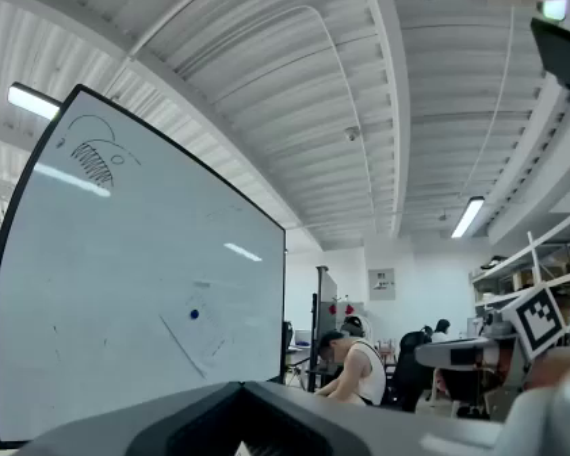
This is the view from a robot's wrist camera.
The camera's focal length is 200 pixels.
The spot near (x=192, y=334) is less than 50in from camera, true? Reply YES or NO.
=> YES.
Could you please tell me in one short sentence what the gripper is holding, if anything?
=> The gripper doesn't appear to be holding anything.
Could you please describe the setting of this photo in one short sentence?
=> It is an indoor workshop or lab-like room with a white corrugated ceiling.
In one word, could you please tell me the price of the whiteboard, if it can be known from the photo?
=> Unknown
